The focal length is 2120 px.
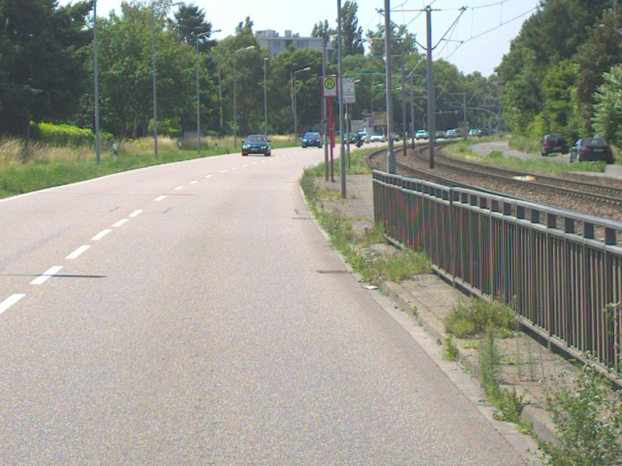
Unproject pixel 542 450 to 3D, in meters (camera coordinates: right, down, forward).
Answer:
(1.10, 1.03, 10.16)

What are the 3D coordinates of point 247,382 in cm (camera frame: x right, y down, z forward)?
(-38, 89, 1270)

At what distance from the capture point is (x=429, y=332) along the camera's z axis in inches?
622

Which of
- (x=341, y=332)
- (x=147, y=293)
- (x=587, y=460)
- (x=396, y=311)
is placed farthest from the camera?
(x=147, y=293)

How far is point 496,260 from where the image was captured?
17786mm

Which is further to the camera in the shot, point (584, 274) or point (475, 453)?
point (584, 274)

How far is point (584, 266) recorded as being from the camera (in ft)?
43.3

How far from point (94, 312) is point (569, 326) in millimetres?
4842

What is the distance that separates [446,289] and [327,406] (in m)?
7.33

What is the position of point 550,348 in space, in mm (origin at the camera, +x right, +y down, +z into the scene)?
(1436, 688, 12810)

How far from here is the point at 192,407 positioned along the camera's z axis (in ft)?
38.0

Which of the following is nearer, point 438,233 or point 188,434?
point 188,434

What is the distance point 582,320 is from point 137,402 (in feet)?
10.1

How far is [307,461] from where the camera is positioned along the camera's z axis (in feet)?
32.2

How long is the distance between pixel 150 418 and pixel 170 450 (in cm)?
107

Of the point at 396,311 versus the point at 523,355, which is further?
the point at 396,311

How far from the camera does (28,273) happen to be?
71.9 ft

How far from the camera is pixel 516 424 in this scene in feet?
36.6

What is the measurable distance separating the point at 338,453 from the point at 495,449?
78cm

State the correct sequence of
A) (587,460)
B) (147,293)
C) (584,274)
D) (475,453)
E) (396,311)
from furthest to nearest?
(147,293), (396,311), (584,274), (475,453), (587,460)

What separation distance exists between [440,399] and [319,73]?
62.3m

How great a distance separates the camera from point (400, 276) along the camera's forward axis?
21.4 m

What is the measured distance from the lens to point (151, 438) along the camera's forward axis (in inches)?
412
